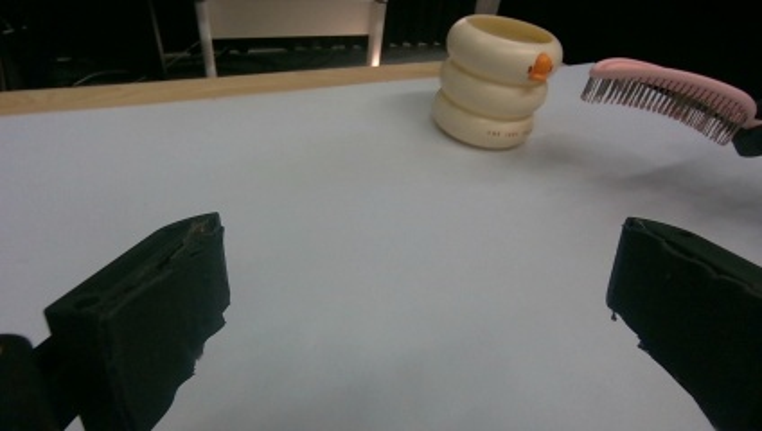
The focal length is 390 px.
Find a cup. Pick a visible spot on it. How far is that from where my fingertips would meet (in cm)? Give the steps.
Where the fingertips would meet: at (414, 241), depth: about 11.4 cm
Cup: at (500, 63), depth: about 32.0 cm
Ahead = object depth - fingertip depth = 32.0 - 11.4 = 20.6 cm
Right of the fingertips: about 8.9 cm
Down from the fingertips: about -13.3 cm
Total distance = sqrt(ahead^2 + right^2 + down^2) = sqrt(20.6^2 + 8.9^2 + (-13.3)^2) = 26.1 cm
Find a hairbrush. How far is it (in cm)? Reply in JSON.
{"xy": [631, 83], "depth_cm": 30.3}
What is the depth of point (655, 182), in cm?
37.3
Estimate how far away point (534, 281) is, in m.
0.255
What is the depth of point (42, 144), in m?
0.296
